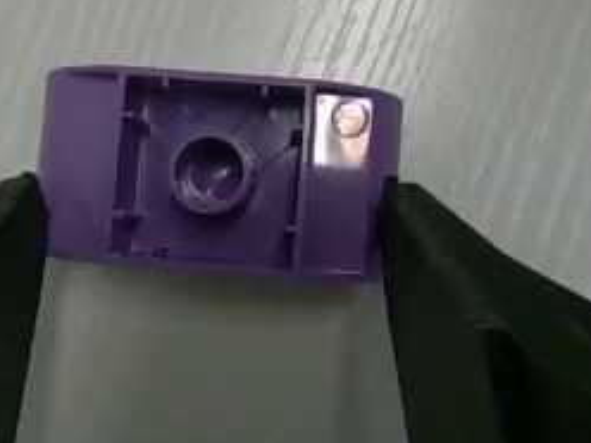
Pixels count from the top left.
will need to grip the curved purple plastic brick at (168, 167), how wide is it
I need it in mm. 30 mm
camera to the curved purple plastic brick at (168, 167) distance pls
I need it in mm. 147 mm
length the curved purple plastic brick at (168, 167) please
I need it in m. 0.05 m
